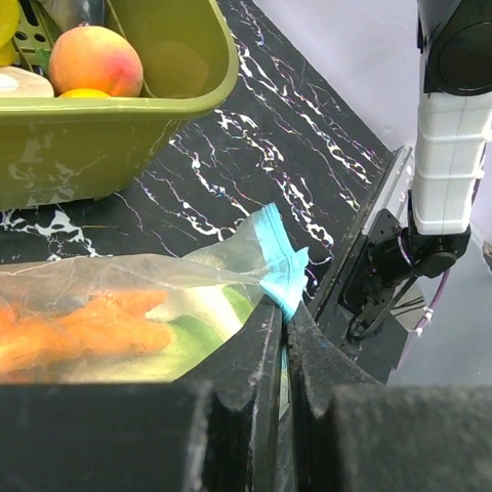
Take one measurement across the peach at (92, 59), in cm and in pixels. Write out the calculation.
Actual size ≈ 6.9 cm
Endpoints: (50, 57), (140, 63)
Apparent size = √((140 − 50)² + (63 − 57)²) = 90 px
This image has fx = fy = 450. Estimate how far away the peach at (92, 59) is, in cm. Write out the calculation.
Distance from the camera = focal length × actual size ÷ apparent size = 450 × 6.9 ÷ 90 = 34.5 cm
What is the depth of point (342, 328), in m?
0.52
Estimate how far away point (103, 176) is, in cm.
33.3
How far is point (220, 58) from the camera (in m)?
0.33
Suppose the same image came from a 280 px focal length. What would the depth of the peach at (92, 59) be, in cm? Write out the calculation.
Distance from the camera = focal length × actual size ÷ apparent size = 280 × 6.9 ÷ 90 = 21.5 cm
